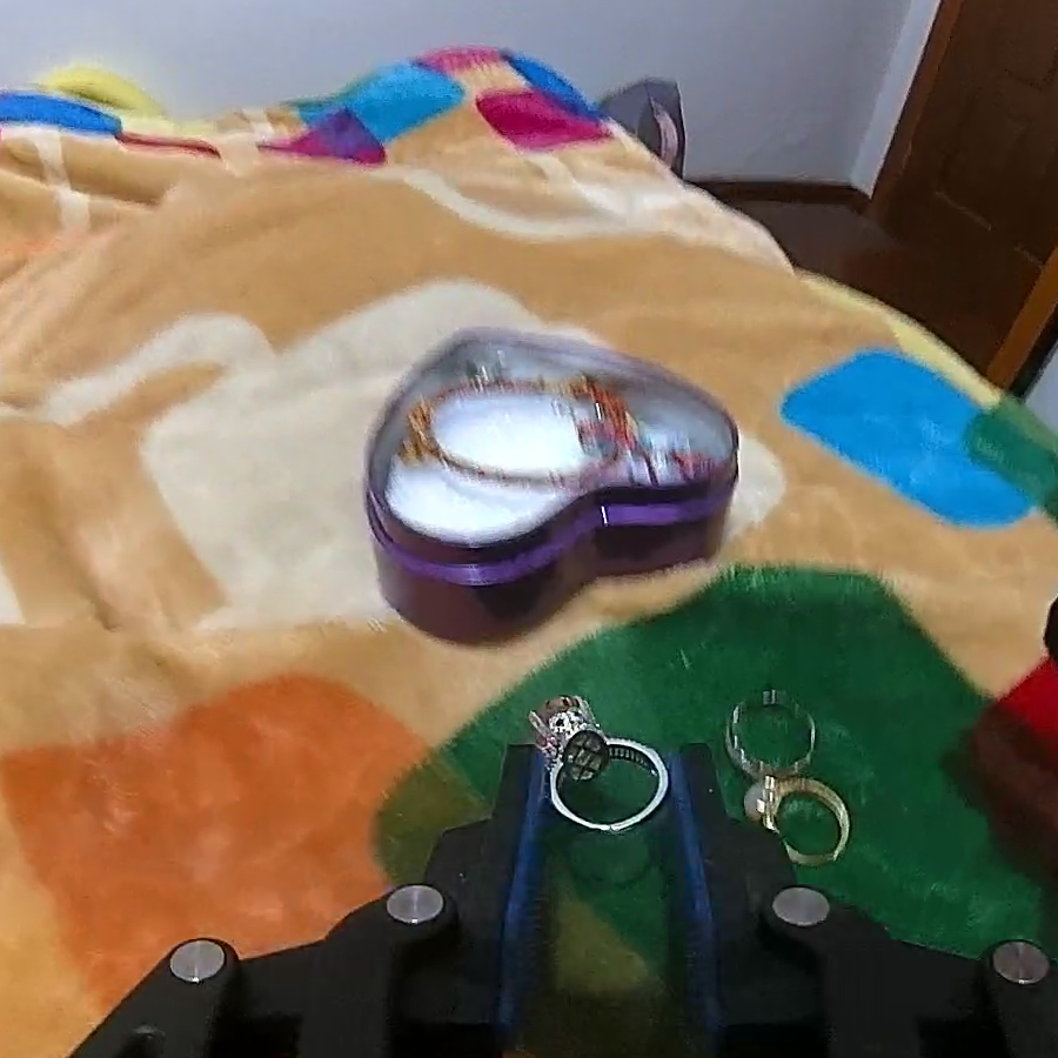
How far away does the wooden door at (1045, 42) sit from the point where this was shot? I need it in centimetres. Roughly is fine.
117 cm
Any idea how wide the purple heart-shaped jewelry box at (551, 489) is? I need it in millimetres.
95 mm
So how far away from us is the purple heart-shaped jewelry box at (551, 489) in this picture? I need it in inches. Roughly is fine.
7 in
